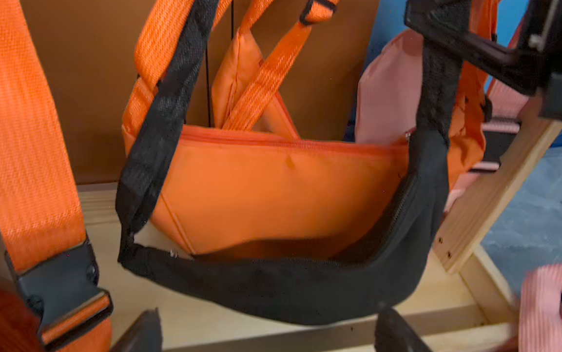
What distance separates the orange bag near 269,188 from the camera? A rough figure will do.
about 29 centimetres
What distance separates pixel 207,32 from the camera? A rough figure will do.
about 19 centimetres
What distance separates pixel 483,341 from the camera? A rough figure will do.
about 36 centimetres
